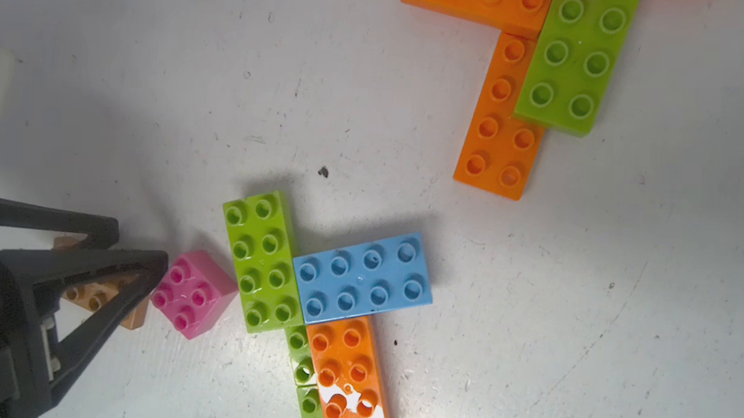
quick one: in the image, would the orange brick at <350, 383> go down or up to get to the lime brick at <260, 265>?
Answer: up
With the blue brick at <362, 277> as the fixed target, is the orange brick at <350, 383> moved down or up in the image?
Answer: up
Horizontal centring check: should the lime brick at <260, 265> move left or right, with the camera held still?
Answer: right
